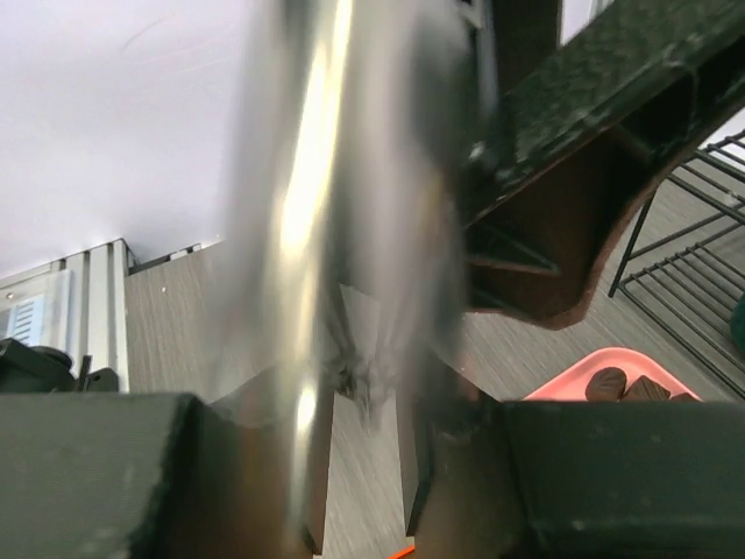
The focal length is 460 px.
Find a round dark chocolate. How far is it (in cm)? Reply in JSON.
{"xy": [607, 387], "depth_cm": 35.3}
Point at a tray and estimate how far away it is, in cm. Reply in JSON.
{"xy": [567, 387], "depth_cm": 37.0}
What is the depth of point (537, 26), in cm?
15.4
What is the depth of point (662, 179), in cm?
7.7
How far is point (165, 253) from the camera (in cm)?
62.4
